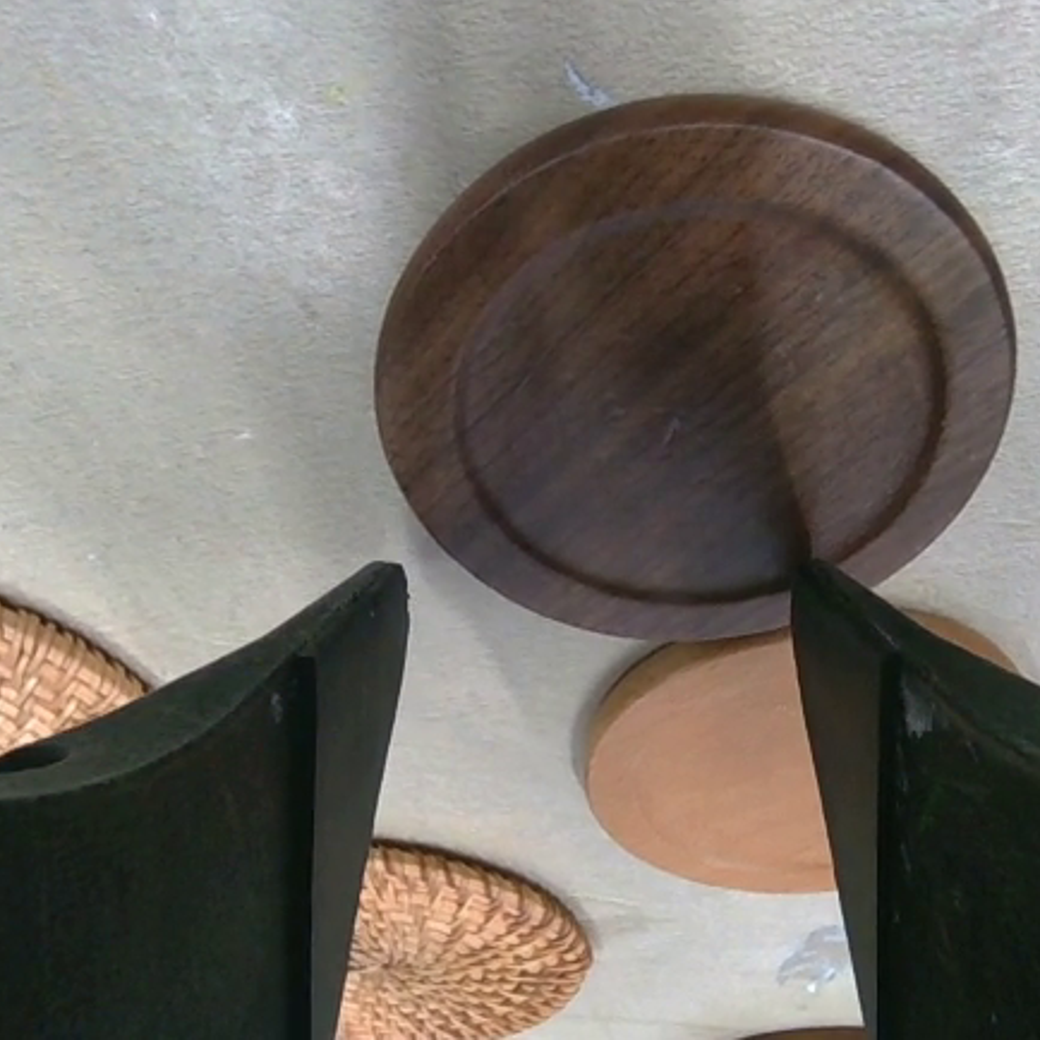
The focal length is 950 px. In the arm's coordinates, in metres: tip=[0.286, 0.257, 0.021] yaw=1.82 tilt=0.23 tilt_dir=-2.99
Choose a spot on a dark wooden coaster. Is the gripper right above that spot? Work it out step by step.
Dark wooden coaster: at (698, 351)
Spot straight below the gripper: (598, 568)
Gap right in the image ≈ 0.014 m
Gap up in the image ≈ 0.040 m
Image right, in the arm's axes = (cos(yaw), sin(yaw)) = (cos(1.82), sin(1.82)) = (-0.247, 0.969)
Image up, in the arm's axes = (-sin(yaw), cos(yaw)) = (-0.969, -0.247)
Move = gap right * image right + gap up * image up = 0.014 * (-0.247, 0.969) + 0.040 * (-0.969, -0.247) = (-0.042, 0.004) m
New position = tip + move = (0.286, 0.257) + (-0.042, 0.004) = (0.244, 0.261) m
Distance to move = sqrt((-0.042)^2 + 0.004^2) = 0.042 m
Lined up (within 0.02 m)? 0.042 >= 0.02, so no
